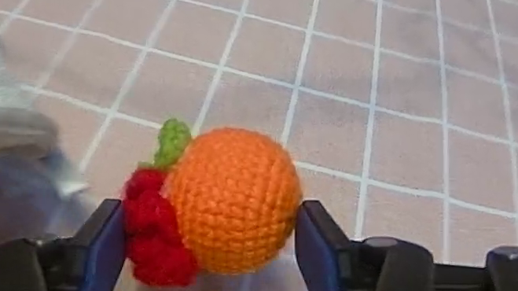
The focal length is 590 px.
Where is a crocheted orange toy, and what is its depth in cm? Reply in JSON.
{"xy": [215, 202], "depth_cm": 13.8}
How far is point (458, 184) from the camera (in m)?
0.249
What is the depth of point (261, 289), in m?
0.206
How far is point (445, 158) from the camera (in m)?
0.261
